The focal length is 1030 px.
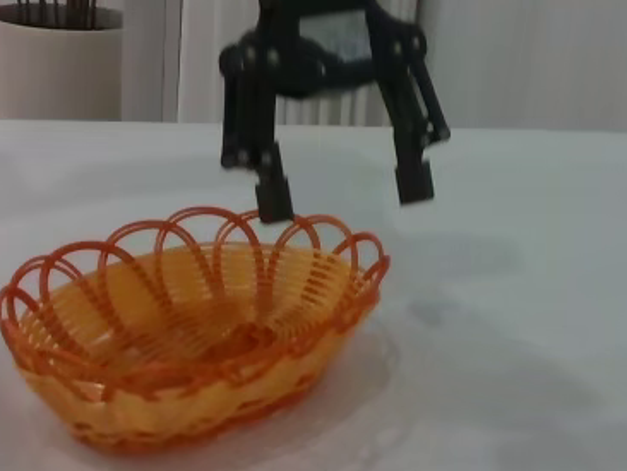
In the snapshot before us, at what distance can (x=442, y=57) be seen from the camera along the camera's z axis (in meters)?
1.713

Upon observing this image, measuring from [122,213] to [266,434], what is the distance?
0.806ft

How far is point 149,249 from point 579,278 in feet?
0.773

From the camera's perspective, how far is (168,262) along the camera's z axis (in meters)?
0.476

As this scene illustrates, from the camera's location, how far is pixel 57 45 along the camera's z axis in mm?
2133

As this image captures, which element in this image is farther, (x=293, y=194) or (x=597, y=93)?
(x=597, y=93)

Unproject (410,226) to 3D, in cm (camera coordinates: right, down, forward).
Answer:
(5.9, -0.5, 62.6)

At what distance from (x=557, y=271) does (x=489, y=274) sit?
4.2 centimetres

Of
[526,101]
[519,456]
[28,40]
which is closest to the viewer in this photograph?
[519,456]

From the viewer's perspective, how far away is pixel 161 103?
2203 millimetres

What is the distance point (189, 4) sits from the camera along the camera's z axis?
1.776 meters

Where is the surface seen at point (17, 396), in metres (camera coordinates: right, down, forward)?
(-0.116, 0.063, 0.415)

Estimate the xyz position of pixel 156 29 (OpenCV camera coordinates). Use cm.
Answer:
(-32.7, -42.9, 216.2)

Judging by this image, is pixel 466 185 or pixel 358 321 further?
pixel 466 185

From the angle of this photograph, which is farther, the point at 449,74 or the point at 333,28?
the point at 449,74

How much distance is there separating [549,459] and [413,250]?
20.8 cm

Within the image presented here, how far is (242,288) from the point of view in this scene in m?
0.482

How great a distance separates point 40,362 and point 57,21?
2.035 metres

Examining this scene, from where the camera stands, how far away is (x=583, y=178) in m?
0.745

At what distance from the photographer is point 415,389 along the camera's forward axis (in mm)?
442

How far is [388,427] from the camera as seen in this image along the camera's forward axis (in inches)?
16.23

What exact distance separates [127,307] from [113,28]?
1888mm

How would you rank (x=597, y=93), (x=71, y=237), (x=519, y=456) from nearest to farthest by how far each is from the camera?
(x=519, y=456) < (x=71, y=237) < (x=597, y=93)
